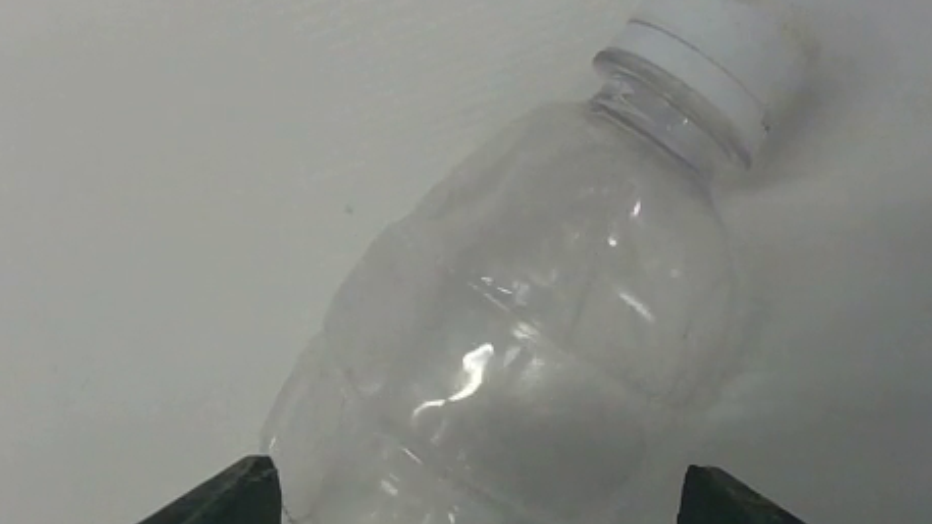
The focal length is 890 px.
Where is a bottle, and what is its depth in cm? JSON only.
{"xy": [519, 351], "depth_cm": 17.9}
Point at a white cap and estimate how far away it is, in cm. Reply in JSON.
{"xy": [710, 29], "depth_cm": 16.3}
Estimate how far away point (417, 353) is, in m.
0.19
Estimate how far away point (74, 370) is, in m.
0.22
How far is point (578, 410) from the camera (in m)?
0.18
